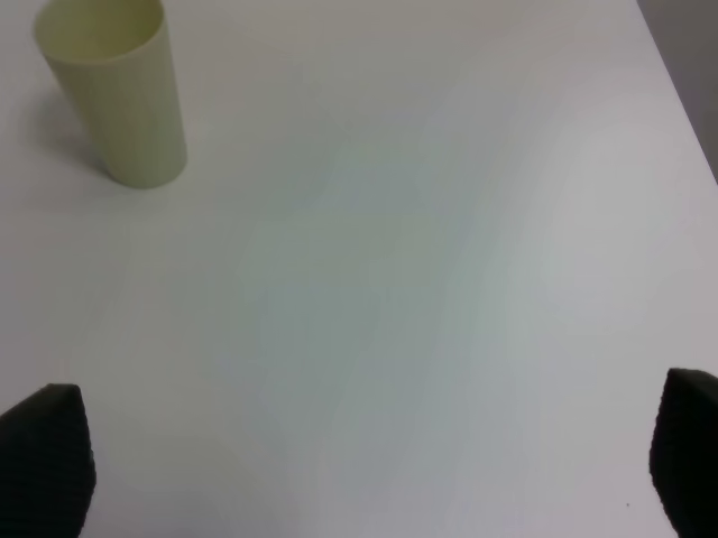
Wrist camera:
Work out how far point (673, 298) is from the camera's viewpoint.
43.7 centimeters
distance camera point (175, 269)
42.4 centimeters
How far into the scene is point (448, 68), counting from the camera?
56.8 centimeters
